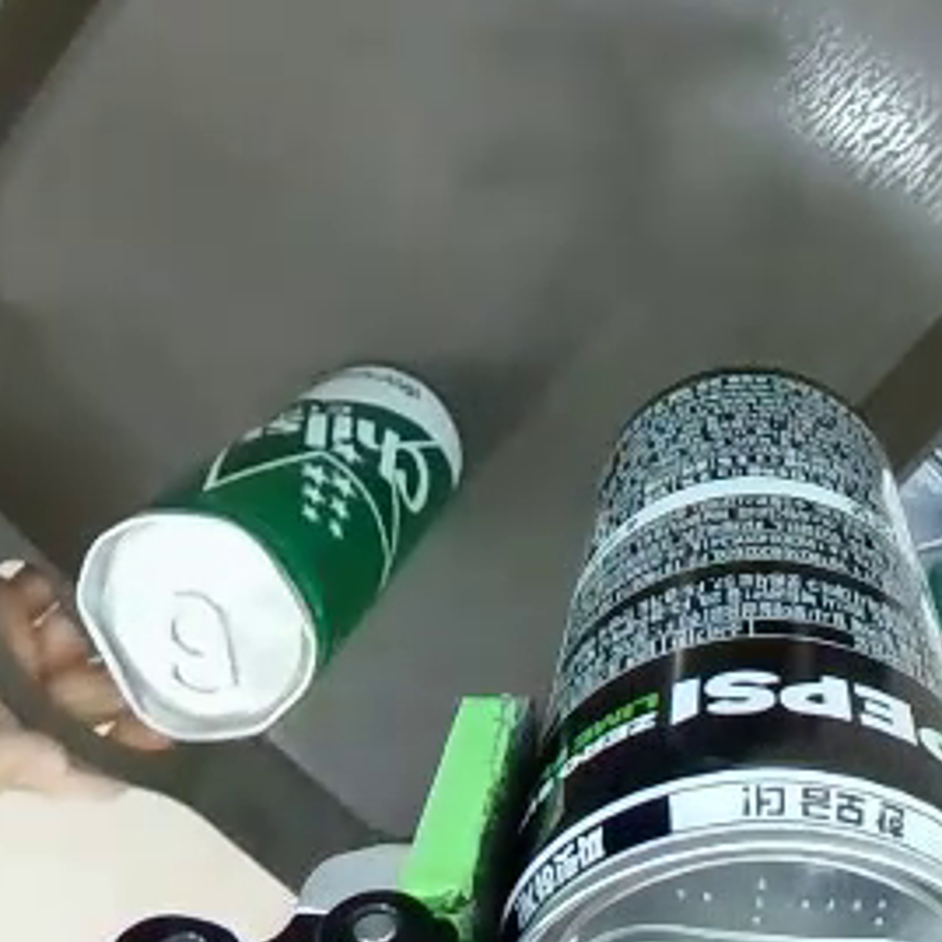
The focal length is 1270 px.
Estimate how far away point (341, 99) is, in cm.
36.7
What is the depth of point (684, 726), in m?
0.12
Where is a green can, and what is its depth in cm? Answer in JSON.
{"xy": [225, 593], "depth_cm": 24.7}
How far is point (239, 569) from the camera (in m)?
0.25
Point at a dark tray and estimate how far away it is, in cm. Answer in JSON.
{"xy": [520, 26], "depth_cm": 35.3}
